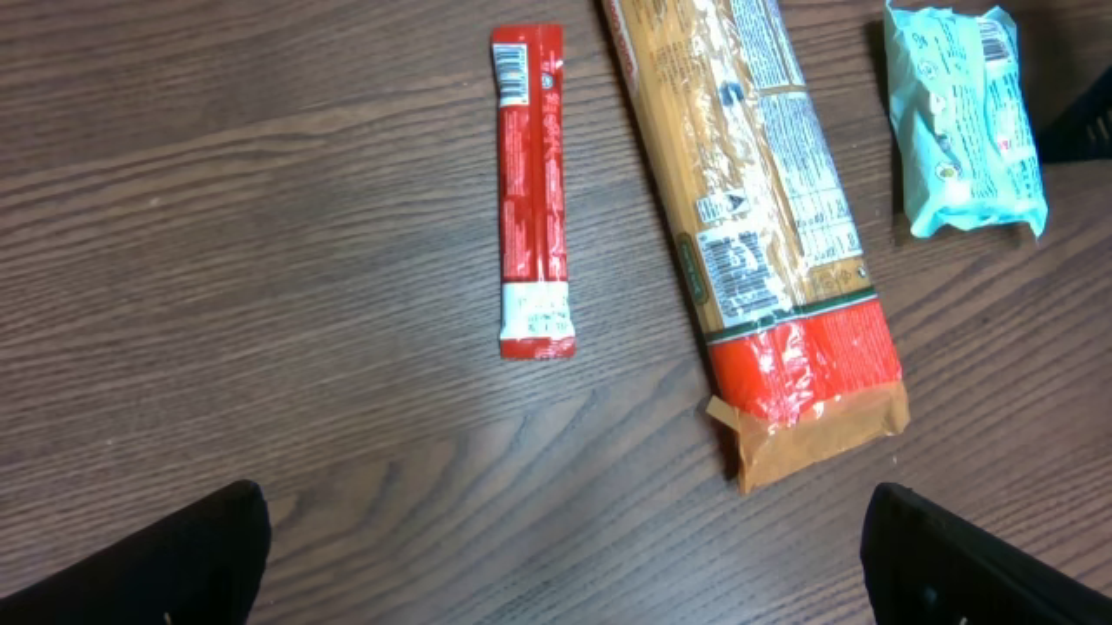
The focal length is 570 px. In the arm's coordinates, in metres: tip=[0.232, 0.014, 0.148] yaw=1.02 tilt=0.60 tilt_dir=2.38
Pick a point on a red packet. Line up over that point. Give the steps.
Red packet: at (539, 332)
Going straight down, the gripper lands at: (503, 434)
Error right in the image ≈ 0.014 m
Error up in the image ≈ 0.045 m
Image right, in the arm's axes = (cos(yaw), sin(yaw)) = (cos(1.02), sin(1.02)) = (0.523, 0.852)
Image up, in the arm's axes = (-sin(yaw), cos(yaw)) = (-0.852, 0.523)
Move = error right * image right + error up * image up = 0.014 * (0.523, 0.852) + 0.045 * (-0.852, 0.523) = (-0.031, 0.035) m
Goal = tip + move = (0.232, 0.014) + (-0.031, 0.035) = (0.201, 0.049) m
Distance to move = sqrt((-0.031)^2 + 0.035^2) = 0.047 m
Lined up already (within 0.02 m)? 0.047 >= 0.02, so no
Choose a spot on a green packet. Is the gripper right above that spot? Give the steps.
Green packet: at (959, 113)
Going straight down, the gripper lands at: (503, 434)
Error right in the image ≈ 0.216 m
Error up in the image ≈ 0.155 m
Image right, in the arm's axes = (cos(yaw), sin(yaw)) = (cos(1.02), sin(1.02)) = (0.523, 0.852)
Image up, in the arm's axes = (-sin(yaw), cos(yaw)) = (-0.852, 0.523)
Move = error right * image right + error up * image up = 0.216 * (0.523, 0.852) + 0.155 * (-0.852, 0.523) = (-0.019, 0.265) m
Goal = tip + move = (0.232, 0.014) + (-0.019, 0.265) = (0.213, 0.279) m
Distance to move = sqrt((-0.019)^2 + 0.265^2) = 0.266 m
Lined up (within 0.02 m)? 0.266 >= 0.02, so no
